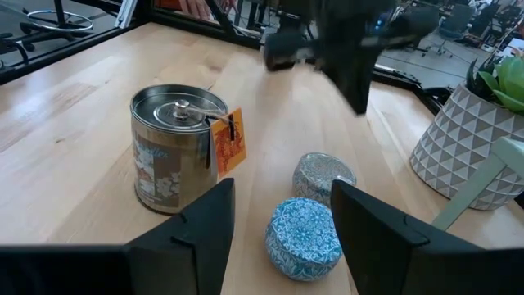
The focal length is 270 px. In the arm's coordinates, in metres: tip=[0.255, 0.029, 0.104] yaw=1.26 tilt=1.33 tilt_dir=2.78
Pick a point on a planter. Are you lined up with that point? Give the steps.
Planter: pixel (472, 122)
Spot straight below the gripper: below the picture
Error right in the picture ≈ 0.249 m
Error up in the picture ≈ 0.191 m
Picture right, in the arm's axes = (cos(yaw), sin(yaw)) = (cos(1.26), sin(1.26)) = (0.306, 0.952)
Picture up, in the arm's axes = (-sin(yaw), cos(yaw)) = (-0.952, 0.306)
Move = error right × picture right + error up × picture up = 0.249 × (0.306, 0.952) + 0.191 × (-0.952, 0.306) = (-0.106, 0.295) m
Target = tip + move = (0.255, 0.029) + (-0.106, 0.295) = (0.149, 0.324) m
Length of the move = √((-0.106)² + 0.295²) = 0.313 m
Lined up (within 0.02 m)? 0.313 ≥ 0.02, so no
